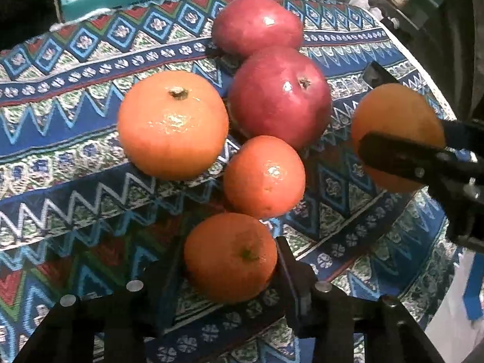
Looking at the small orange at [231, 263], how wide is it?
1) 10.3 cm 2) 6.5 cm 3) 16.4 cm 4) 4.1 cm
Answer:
4
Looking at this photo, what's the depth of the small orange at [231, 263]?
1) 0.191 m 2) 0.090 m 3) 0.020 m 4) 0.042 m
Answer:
2
